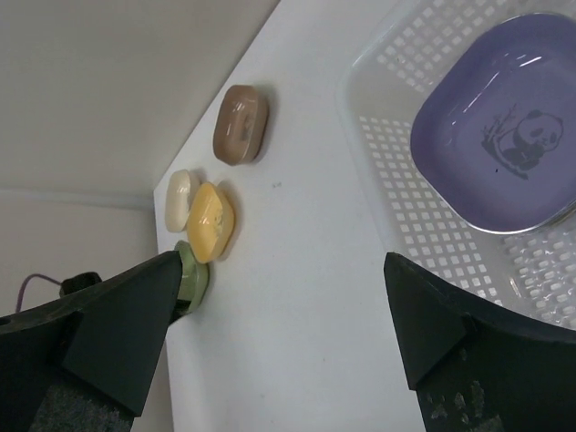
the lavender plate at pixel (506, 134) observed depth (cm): 28.4
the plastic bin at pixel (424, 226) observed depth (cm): 29.9
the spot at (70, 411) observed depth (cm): 7.9
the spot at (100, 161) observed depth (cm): 91.4
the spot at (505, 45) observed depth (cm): 27.3
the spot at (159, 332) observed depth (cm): 12.6
